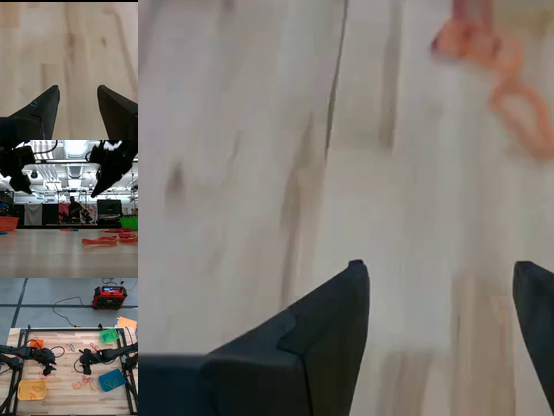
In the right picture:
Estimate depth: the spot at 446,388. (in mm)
211 millimetres
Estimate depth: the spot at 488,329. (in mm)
224 millimetres
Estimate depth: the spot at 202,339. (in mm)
208 millimetres
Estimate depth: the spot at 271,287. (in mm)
221 millimetres
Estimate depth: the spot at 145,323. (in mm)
208 millimetres
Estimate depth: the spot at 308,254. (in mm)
229 millimetres
